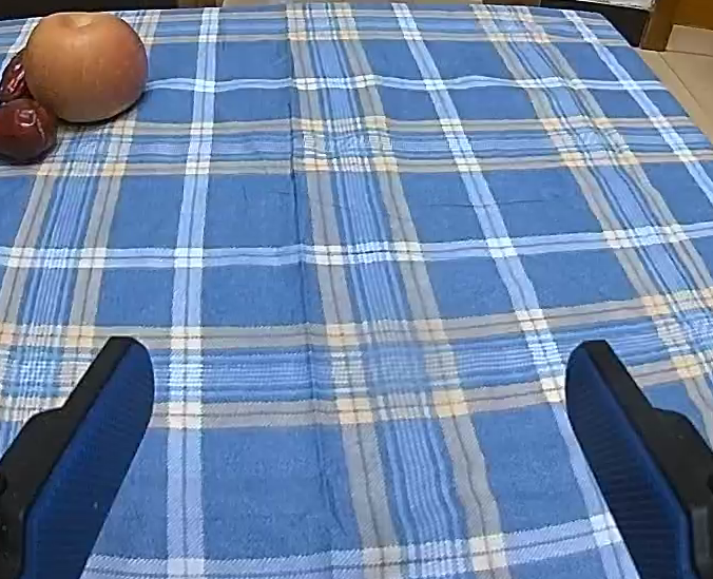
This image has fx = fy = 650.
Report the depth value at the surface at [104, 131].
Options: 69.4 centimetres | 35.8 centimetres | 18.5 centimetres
35.8 centimetres
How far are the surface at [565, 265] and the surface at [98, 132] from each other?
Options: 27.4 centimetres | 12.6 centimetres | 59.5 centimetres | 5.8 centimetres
27.4 centimetres
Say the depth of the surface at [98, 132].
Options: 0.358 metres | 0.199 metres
0.358 metres
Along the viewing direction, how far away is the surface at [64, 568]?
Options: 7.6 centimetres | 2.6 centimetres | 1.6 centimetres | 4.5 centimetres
7.6 centimetres
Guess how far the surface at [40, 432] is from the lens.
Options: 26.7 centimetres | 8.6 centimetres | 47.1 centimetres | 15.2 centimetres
8.6 centimetres
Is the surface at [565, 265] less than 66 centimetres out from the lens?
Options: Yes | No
Yes
